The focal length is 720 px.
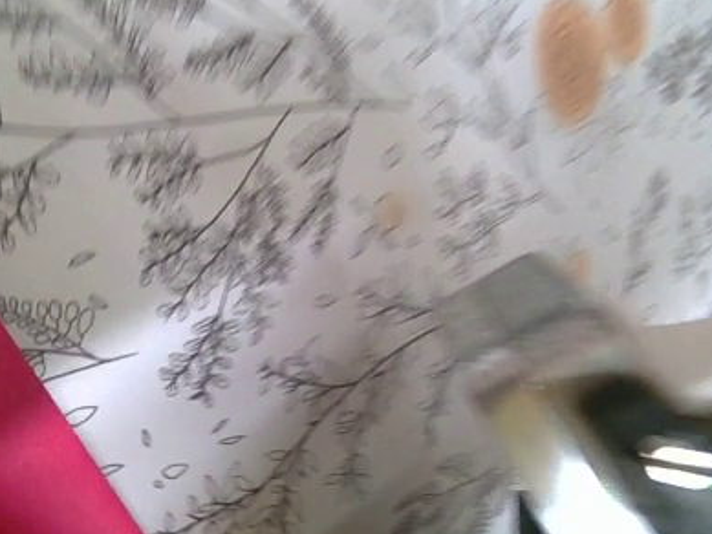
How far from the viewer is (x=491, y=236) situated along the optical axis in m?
0.21

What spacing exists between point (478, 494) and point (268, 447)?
0.08 m

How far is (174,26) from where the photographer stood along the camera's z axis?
5.19 inches

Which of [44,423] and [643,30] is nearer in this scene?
[44,423]

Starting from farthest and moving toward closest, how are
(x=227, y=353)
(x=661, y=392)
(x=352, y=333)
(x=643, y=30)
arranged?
(x=643, y=30) → (x=352, y=333) → (x=227, y=353) → (x=661, y=392)

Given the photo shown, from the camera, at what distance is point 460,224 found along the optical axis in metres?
0.20

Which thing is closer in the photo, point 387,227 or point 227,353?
point 227,353

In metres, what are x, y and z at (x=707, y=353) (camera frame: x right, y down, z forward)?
(0.044, 0.011, 0.093)

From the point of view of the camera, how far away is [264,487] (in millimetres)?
150

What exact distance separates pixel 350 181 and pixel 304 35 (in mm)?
33

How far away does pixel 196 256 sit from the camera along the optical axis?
0.447 ft

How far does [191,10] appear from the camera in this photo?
134 mm

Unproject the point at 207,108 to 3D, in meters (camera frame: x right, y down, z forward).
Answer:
(-0.029, -0.030, 0.137)

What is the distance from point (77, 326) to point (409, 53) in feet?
0.34

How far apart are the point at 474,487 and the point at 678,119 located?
173mm

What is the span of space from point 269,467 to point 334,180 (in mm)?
65

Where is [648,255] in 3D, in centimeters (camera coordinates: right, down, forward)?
(11.0, -0.4, 28.0)

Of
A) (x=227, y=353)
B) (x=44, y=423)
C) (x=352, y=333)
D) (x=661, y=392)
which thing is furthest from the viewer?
(x=352, y=333)

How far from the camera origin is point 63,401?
0.12m

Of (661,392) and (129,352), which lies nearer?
(661,392)

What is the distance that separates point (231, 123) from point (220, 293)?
0.03 meters

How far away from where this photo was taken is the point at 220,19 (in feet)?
0.46

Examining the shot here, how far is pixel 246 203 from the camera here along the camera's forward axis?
144mm
